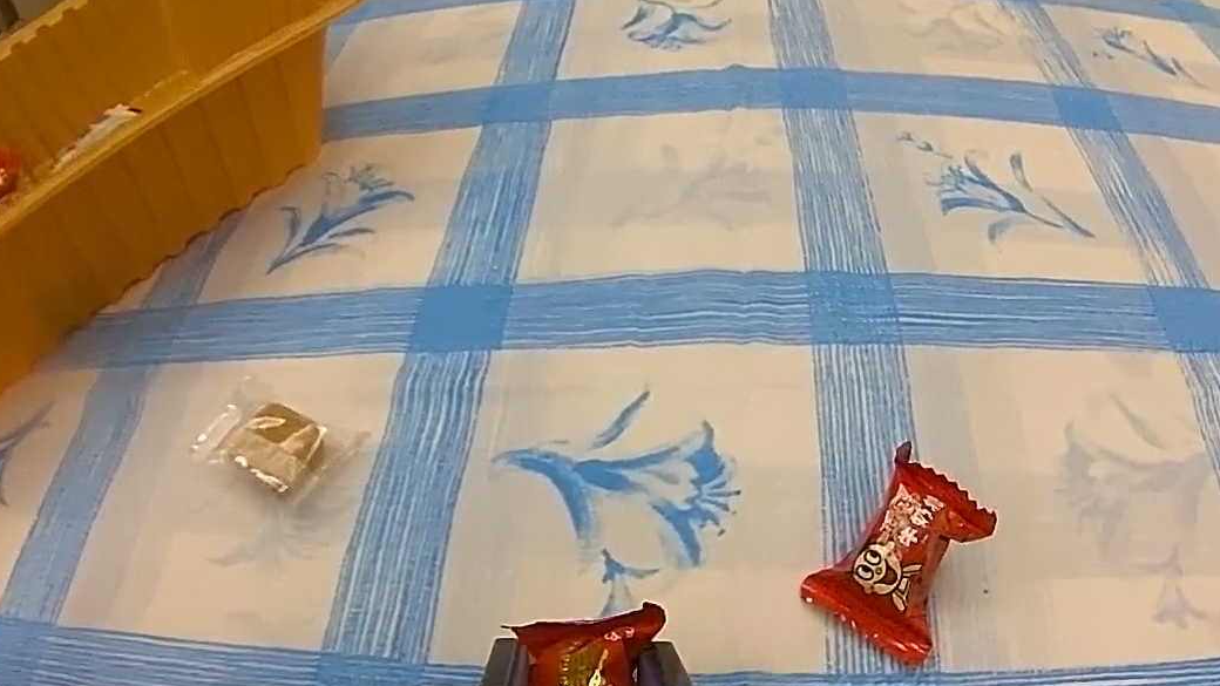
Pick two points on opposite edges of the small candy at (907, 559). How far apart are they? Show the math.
Real size: about 3.7 cm
Edges: (857, 629), (960, 487)
Apparent size = sqrt((960 - 857)^2 + (629 - 487)^2) = 175 px
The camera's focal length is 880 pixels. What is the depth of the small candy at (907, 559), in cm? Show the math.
Depth = focal length * real size / apparent size = 880 * 3.7 / 175 = 18.6 cm
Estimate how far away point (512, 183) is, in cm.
28.9
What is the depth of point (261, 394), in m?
0.247
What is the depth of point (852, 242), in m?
0.251
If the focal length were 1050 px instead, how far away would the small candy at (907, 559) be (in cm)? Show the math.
Depth = focal length * real size / apparent size = 1050 * 3.7 / 175 = 22.2 cm
